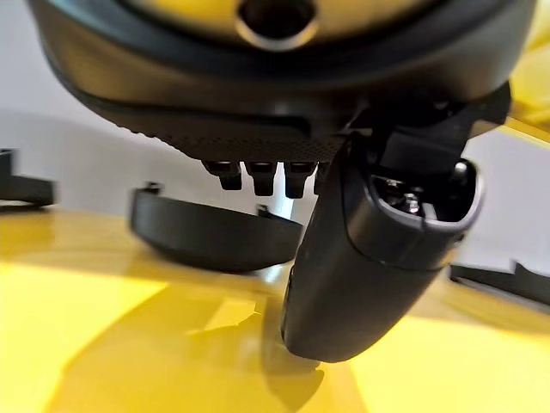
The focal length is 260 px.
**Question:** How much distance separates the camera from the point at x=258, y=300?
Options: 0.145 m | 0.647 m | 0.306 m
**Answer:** 0.145 m

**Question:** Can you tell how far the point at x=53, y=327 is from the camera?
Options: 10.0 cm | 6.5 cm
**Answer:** 10.0 cm

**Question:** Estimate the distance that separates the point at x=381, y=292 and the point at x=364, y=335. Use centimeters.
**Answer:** 2.0 cm

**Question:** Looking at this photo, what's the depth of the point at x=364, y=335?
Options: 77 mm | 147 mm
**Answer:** 77 mm

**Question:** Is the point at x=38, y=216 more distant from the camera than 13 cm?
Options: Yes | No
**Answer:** Yes

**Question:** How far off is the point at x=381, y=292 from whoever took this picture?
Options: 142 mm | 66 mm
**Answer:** 66 mm

